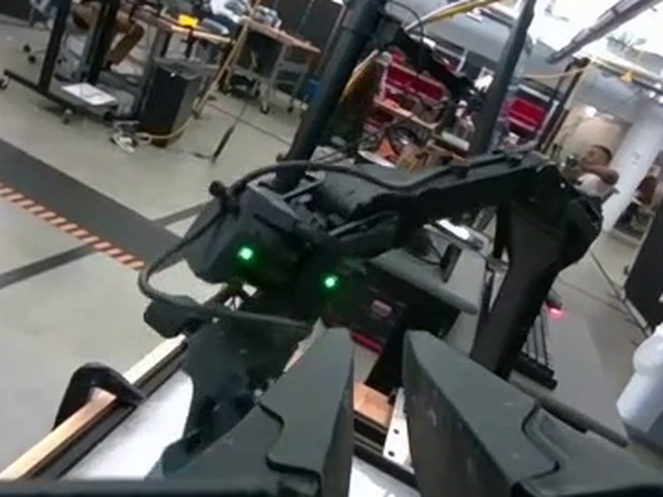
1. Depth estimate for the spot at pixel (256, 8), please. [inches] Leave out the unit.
206.2
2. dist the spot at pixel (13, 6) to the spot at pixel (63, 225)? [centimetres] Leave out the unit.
380.4
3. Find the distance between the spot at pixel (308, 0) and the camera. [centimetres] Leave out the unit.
529.7
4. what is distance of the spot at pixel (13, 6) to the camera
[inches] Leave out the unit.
213.5
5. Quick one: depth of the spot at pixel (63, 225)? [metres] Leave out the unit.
2.747
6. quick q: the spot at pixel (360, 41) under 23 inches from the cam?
No
